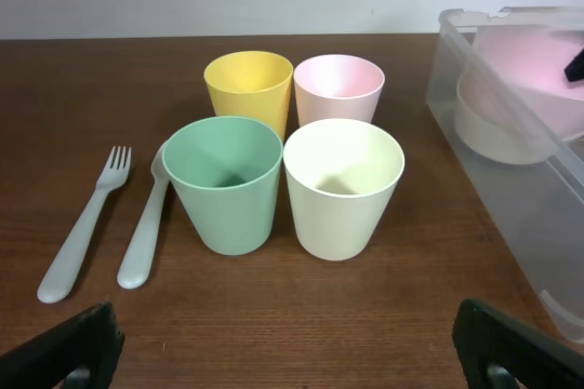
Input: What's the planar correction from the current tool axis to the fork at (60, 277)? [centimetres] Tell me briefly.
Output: Move 16.6 cm left and 9.1 cm down.
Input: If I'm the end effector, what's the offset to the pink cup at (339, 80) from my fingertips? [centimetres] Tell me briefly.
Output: Roughly 4.5 cm right, 2.4 cm up and 27.5 cm forward.
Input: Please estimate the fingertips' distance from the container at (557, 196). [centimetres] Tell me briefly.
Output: I estimate 20.0 cm.
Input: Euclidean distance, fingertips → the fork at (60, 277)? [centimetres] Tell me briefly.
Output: It measures 22.8 cm.
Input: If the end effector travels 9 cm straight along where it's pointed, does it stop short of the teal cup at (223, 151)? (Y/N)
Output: Y.
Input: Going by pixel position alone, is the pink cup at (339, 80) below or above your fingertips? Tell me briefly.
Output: In the picture, the pink cup at (339, 80) is above the fingertips.
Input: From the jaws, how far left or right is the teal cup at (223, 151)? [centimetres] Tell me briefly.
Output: Something like 5.2 cm left.
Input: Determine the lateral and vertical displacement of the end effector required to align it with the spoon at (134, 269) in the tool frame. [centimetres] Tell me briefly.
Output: The gripper should go 11.4 cm left and 8.8 cm down.
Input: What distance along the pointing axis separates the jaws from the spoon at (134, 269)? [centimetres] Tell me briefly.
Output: 13.4 cm forward.
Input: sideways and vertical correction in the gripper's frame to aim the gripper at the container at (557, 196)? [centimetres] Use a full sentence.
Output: It's 16.0 cm right and 2.0 cm down in the gripper's frame.
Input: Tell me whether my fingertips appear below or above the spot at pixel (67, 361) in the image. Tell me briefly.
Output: In the image, the fingertips are above the spot at pixel (67, 361).
